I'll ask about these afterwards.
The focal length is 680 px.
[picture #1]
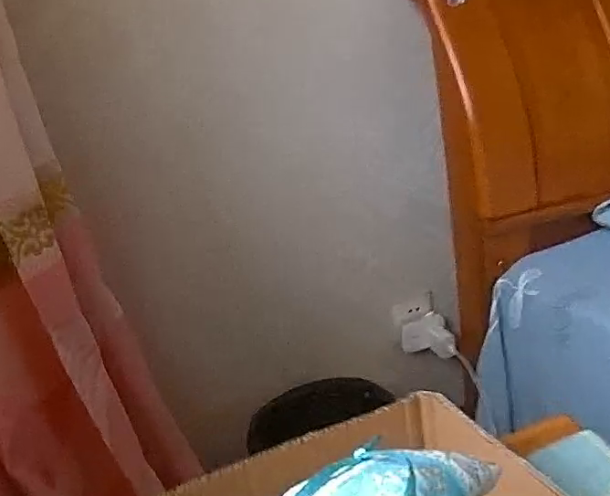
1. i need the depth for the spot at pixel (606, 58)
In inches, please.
About 44.6 in.
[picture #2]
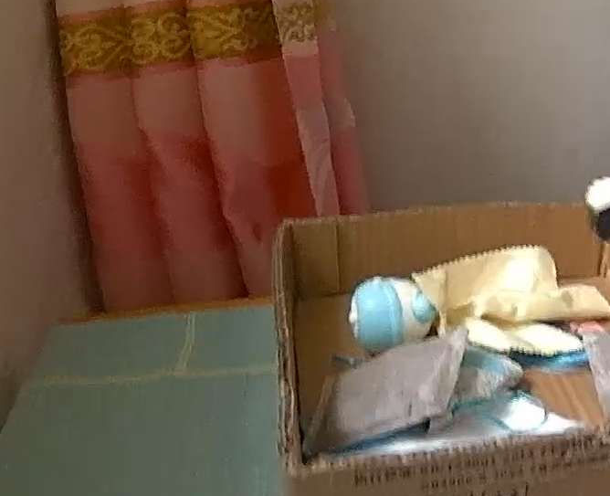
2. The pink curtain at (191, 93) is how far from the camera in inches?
It's 27.8 in away.
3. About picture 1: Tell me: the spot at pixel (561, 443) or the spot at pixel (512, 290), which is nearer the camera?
That would be the spot at pixel (561, 443).
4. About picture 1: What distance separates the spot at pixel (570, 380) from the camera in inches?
Roughly 36.7 in.
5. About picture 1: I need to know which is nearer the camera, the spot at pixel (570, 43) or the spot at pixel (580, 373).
The spot at pixel (580, 373) is closest.
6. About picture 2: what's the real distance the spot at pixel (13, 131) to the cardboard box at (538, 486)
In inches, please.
My estimate is 20.0 in.
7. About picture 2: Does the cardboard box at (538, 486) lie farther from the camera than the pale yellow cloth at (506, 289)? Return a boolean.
False
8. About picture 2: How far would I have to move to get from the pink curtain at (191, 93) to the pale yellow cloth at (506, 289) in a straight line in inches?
Looks like 16.7 in.
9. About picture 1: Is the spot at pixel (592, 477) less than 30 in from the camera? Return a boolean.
True
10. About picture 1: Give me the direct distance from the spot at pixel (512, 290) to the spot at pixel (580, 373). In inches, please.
Around 7.2 in.
